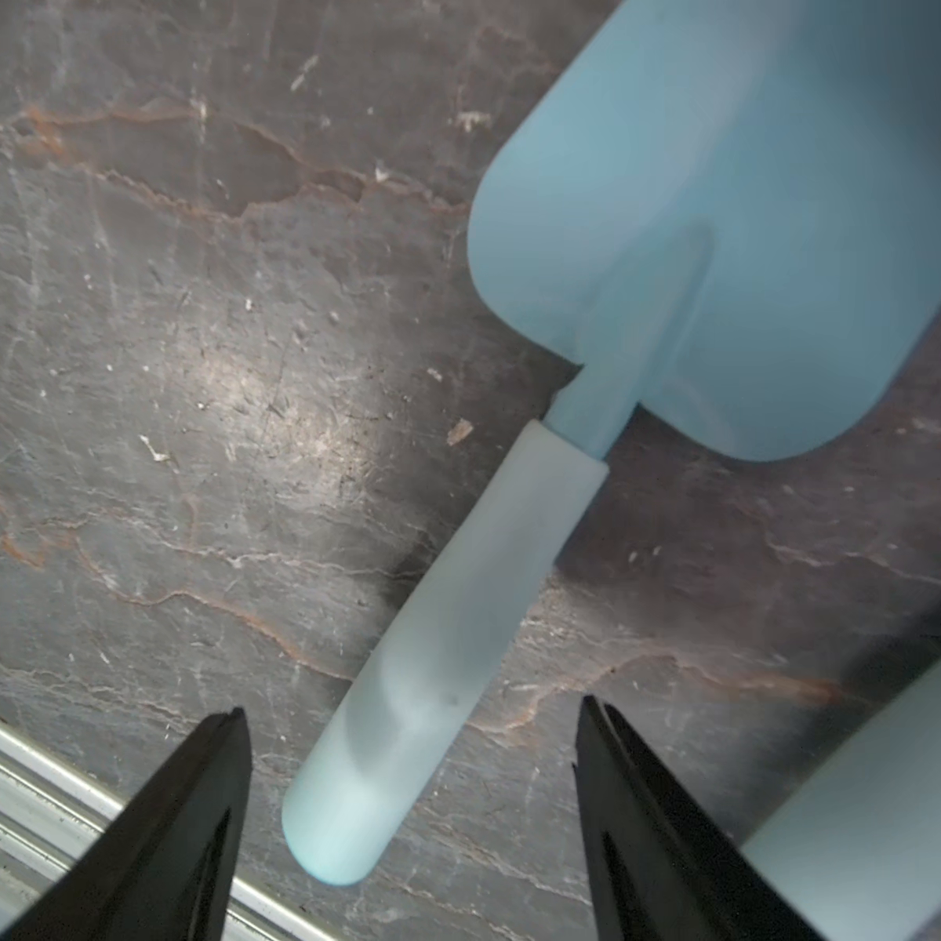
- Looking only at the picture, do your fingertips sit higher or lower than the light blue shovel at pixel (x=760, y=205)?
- The fingertips are lower in the picture.
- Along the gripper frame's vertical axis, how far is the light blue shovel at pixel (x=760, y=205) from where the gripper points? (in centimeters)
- The gripper's vertical error to the light blue shovel at pixel (x=760, y=205), expressed in its own frame, is 8.4cm up.
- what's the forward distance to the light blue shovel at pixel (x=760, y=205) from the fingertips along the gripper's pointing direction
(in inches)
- 1.5in or so.
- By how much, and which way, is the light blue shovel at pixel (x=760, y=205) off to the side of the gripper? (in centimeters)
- Roughly 6.1cm to the right for the light blue shovel at pixel (x=760, y=205).
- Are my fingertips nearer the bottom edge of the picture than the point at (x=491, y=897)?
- No.
